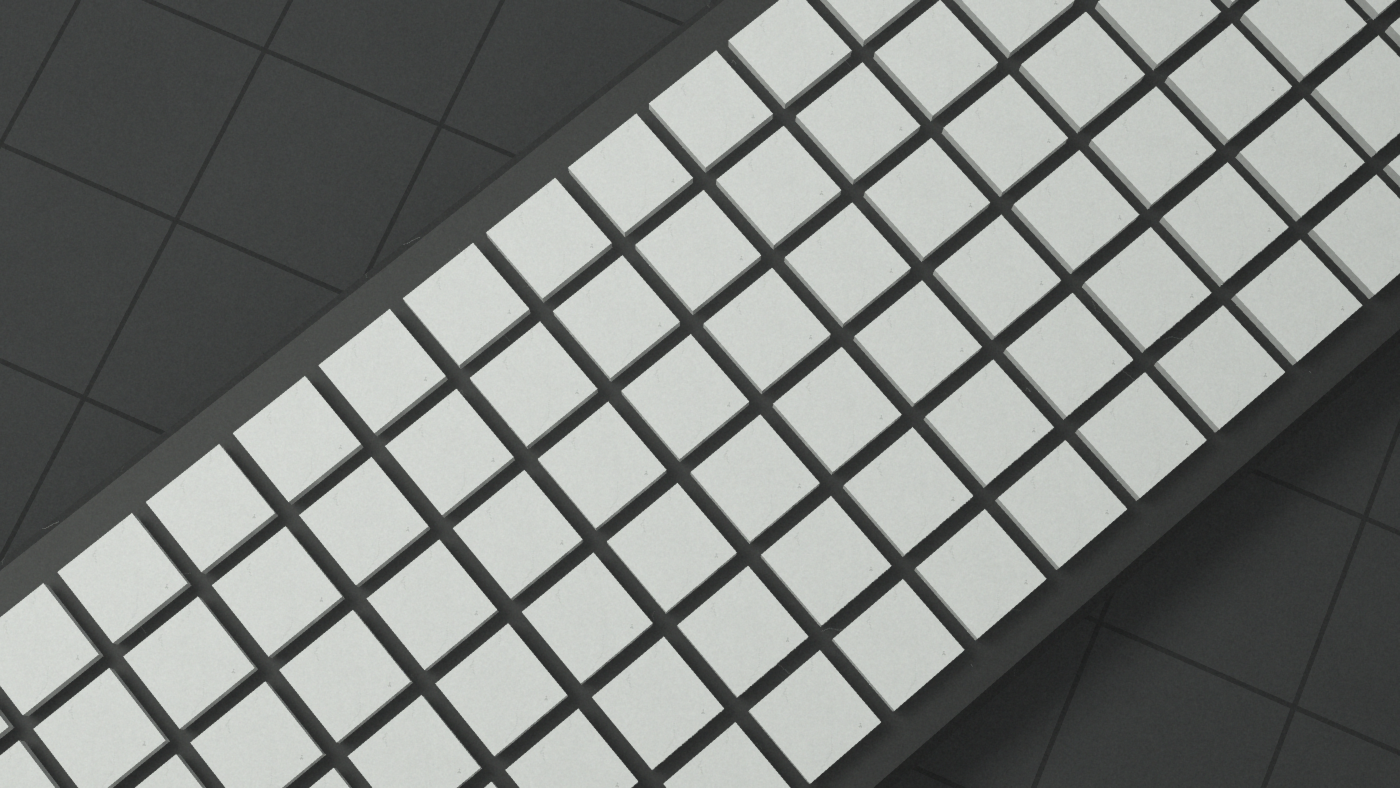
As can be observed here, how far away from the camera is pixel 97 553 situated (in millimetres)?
354

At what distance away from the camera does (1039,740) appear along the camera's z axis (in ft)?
1.194

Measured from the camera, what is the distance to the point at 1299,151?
0.370 meters

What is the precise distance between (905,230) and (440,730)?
0.120m

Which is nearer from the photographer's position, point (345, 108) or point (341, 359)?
point (341, 359)

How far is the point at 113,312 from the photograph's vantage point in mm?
380

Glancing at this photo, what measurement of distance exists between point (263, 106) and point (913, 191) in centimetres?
12.5

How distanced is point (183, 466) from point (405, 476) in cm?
3.9

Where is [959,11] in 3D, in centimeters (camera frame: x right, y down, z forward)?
(4.8, -7.1, 37.9)

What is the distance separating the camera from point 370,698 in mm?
348

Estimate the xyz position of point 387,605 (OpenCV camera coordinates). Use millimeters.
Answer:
(-54, 36, 352)

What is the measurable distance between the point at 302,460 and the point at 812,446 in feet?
0.293

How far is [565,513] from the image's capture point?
358mm

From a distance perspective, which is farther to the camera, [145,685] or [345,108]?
[345,108]

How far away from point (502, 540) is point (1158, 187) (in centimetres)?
13.3

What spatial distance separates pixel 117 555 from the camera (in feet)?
1.160

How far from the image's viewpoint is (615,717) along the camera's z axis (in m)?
0.348

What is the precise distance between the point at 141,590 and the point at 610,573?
0.081 m

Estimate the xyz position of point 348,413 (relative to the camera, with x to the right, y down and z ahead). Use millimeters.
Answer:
(-62, 3, 362)

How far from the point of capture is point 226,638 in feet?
1.150
